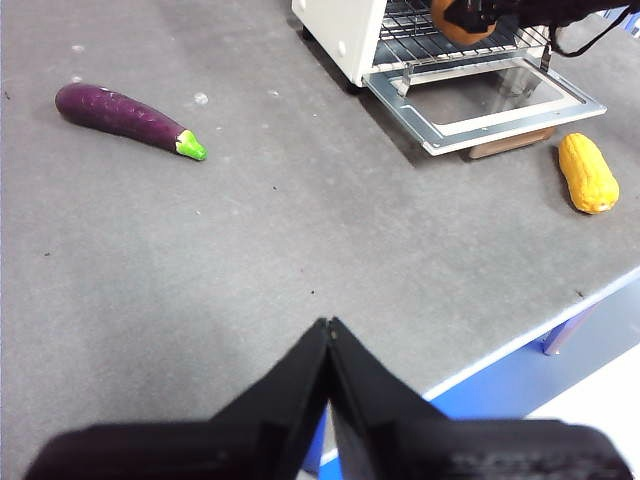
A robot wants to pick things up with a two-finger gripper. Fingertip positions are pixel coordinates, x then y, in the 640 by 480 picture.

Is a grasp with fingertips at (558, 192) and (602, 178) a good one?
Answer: Yes

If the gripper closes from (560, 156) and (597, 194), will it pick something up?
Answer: No

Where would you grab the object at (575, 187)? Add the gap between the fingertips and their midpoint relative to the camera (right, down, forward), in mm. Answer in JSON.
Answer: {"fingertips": [[557, 182], [616, 214]], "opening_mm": 72, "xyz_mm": [302, -50, 534]}

